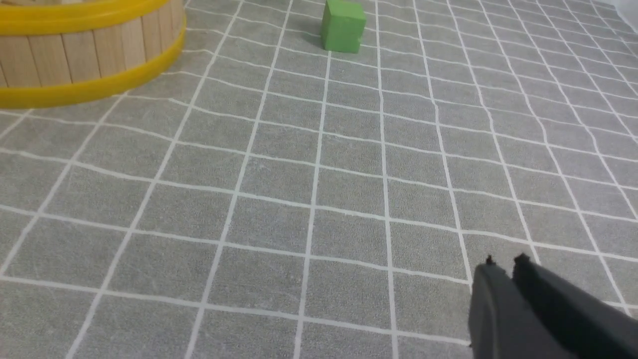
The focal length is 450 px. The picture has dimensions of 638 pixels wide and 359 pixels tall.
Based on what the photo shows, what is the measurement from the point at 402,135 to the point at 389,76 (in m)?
0.091

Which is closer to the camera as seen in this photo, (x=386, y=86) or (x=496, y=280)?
(x=496, y=280)

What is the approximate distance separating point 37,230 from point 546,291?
24.2 cm

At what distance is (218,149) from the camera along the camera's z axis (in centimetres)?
30.7

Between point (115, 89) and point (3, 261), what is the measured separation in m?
0.150

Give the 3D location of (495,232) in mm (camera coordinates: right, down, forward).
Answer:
(110, 29, 299)

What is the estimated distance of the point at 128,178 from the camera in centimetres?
27.3

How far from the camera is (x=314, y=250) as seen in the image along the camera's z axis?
25.9 cm

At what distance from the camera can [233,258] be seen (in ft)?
0.804

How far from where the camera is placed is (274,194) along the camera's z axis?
0.938 ft

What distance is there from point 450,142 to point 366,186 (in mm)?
99

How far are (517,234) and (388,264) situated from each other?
0.100 m

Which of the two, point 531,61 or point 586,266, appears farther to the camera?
point 531,61

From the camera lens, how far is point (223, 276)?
236mm

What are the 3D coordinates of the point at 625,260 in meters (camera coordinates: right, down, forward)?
(0.198, 0.048, 0.302)

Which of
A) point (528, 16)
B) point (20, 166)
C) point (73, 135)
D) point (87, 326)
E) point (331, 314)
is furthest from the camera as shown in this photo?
point (528, 16)

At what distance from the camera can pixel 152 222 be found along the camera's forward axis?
25.3cm

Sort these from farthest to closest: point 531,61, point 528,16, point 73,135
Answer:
1. point 528,16
2. point 531,61
3. point 73,135

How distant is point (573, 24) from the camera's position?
2.050 feet

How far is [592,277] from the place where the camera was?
0.285 m

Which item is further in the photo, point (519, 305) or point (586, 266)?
point (586, 266)

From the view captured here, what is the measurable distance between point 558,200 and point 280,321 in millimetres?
230

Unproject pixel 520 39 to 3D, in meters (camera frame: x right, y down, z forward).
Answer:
(0.232, -0.179, 0.549)
